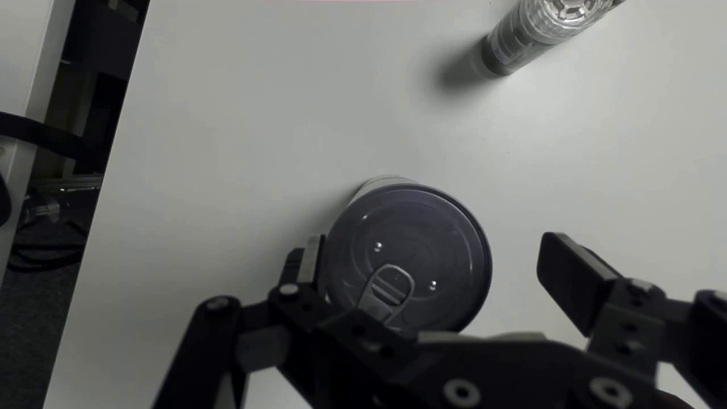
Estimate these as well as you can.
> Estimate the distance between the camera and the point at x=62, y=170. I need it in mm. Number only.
671
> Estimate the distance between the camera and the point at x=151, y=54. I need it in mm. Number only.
373
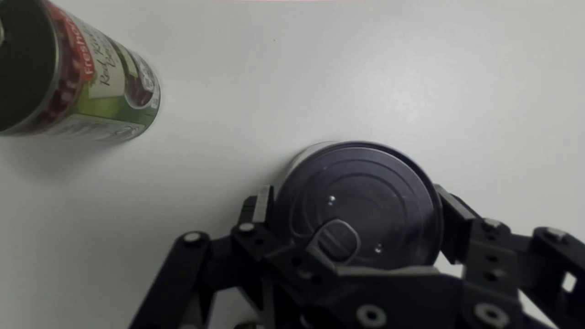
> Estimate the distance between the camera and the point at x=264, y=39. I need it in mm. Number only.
242
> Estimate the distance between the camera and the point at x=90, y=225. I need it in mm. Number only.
252
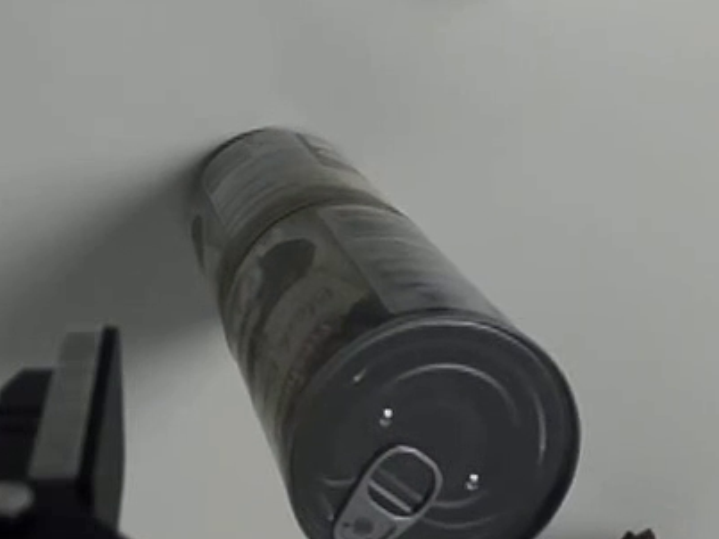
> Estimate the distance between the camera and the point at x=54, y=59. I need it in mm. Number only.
452
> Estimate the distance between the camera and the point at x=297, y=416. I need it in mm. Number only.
296
